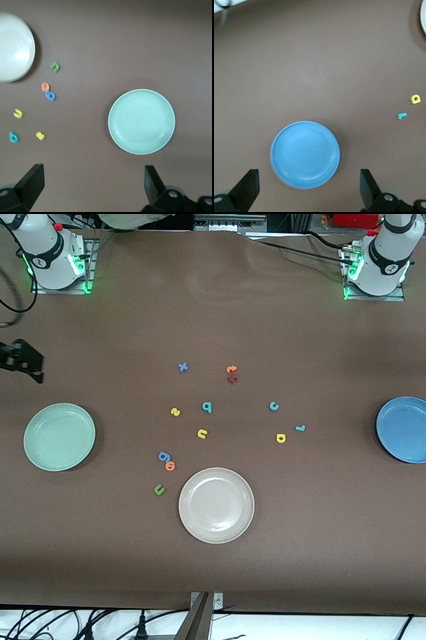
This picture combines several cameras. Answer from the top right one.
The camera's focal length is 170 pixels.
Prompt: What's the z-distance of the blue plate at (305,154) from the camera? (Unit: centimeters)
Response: 50.6 centimeters.

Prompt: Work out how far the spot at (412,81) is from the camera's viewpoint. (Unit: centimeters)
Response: 50.9 centimeters.

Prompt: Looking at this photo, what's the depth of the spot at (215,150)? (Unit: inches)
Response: 19.9 inches.

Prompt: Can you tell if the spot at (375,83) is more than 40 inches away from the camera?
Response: No.

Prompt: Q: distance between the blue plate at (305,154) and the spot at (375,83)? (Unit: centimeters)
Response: 29.6 centimeters.

